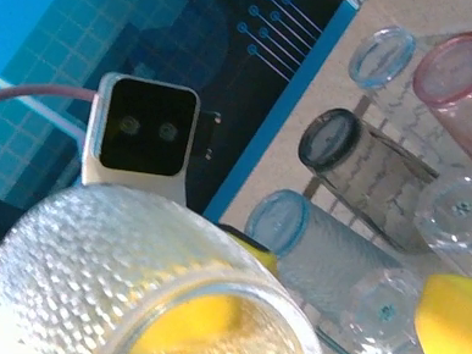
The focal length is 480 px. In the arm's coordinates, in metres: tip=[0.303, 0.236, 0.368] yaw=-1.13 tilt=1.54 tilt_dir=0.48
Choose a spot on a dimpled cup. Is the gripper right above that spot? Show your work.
Dimpled cup: at (145, 302)
Where the gripper would land: (178, 300)
Error right in the image ≈ 0.000 m
Error up in the image ≈ -0.005 m
Image right, in the arm's axes = (cos(yaw), sin(yaw)) = (cos(-1.13), sin(-1.13)) = (0.427, -0.904)
Image up, in the arm's axes = (-sin(yaw), cos(yaw)) = (0.904, 0.427)
Move = error right × image right + error up × image up = 0.000 × (0.427, -0.904) + (-0.005) × (0.904, 0.427) = (-0.005, -0.002) m
Target = tip + move = (0.303, 0.236) + (-0.005, -0.002) = (0.298, 0.234) m
Distance to move = √((-0.005)² + (-0.002)²) = 0.005 m
Lined up (within 0.02 m)? 0.005 < 0.02, so yes
